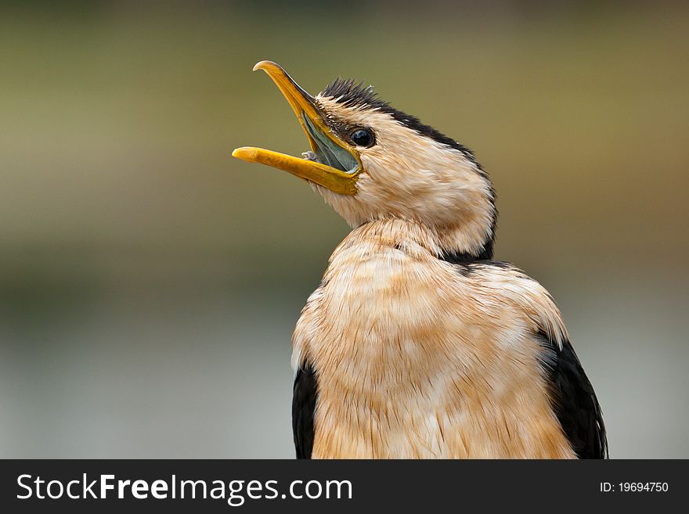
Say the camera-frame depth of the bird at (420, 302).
35.1 centimetres
